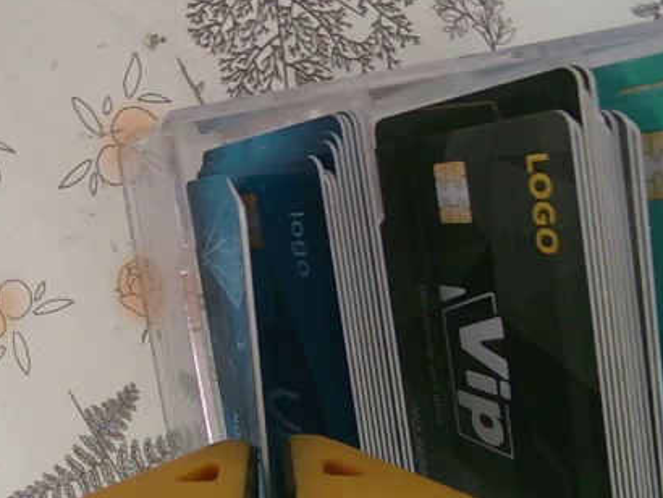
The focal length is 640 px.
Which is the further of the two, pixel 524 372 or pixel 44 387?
pixel 44 387

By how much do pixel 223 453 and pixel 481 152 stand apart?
6.2 cm

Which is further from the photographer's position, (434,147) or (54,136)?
(54,136)

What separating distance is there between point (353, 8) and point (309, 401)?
3.72 inches

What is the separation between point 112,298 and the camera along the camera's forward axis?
154 mm

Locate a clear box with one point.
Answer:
(160, 272)

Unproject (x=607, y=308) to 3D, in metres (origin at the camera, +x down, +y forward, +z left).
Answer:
(0.008, 0.095, -0.039)

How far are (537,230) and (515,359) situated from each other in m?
0.023

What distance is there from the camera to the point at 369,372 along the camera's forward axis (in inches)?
4.35

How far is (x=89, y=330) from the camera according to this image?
15.4 cm

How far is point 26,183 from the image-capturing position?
149mm

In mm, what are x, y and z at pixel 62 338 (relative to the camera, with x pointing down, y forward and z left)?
(23, 154, 67)

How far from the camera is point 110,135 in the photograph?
150mm

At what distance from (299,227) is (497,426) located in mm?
50

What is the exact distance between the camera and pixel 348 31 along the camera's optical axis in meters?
0.154

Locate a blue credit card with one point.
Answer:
[227, 306]

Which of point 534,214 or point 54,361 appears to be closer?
point 534,214

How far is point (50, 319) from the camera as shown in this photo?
15.3 cm

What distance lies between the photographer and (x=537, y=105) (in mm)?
97
